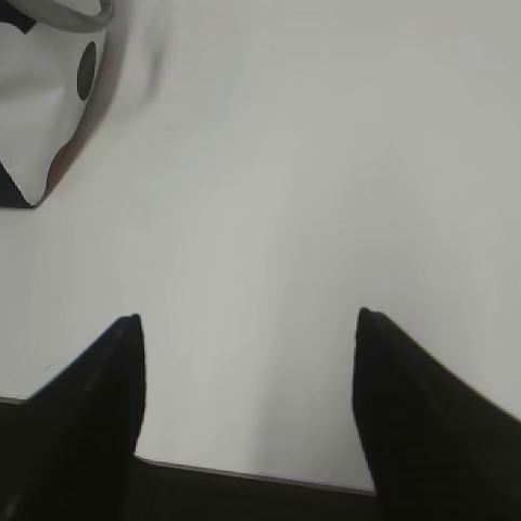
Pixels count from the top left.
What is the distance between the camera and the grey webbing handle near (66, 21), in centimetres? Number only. 37.5
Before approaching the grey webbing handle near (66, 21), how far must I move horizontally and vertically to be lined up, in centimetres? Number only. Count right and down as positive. (-12.1, -5.8)
